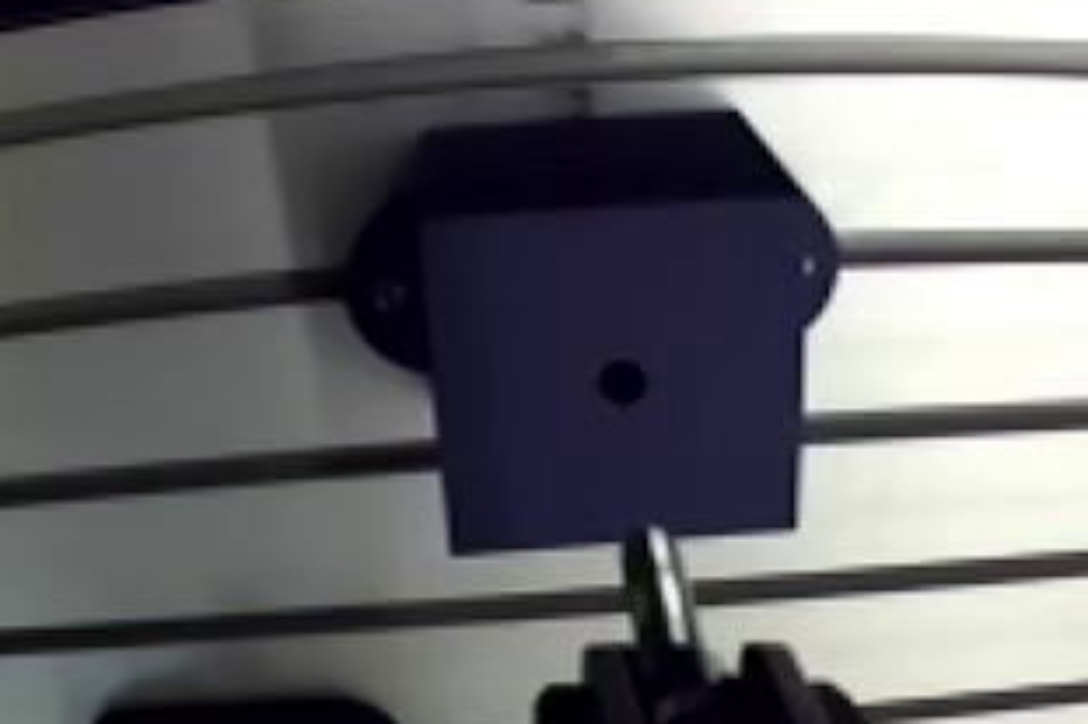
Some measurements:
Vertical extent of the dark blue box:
3 inches
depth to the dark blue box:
10 inches
